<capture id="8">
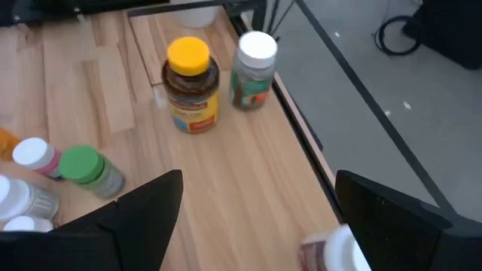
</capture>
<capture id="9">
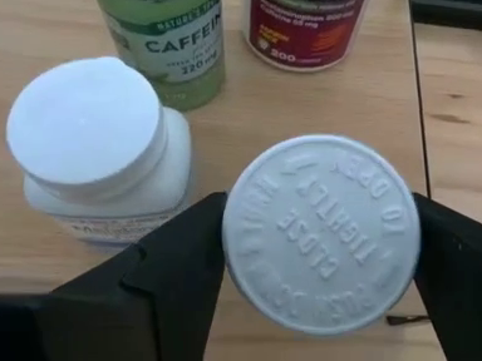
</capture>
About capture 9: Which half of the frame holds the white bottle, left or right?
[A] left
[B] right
B
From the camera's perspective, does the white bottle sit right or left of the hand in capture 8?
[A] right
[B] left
B
